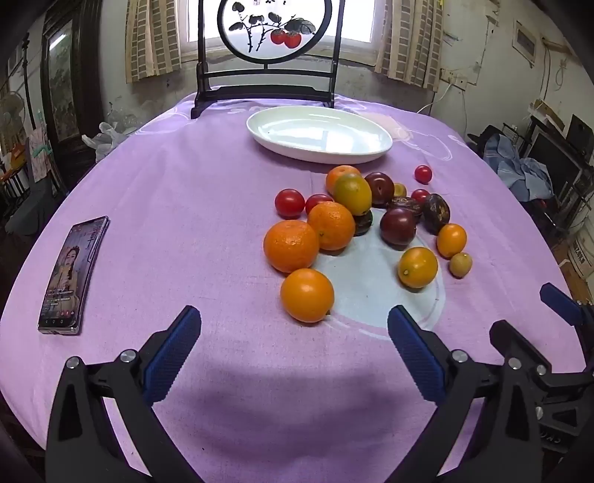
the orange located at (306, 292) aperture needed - 0.04 meters
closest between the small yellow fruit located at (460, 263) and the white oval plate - The small yellow fruit
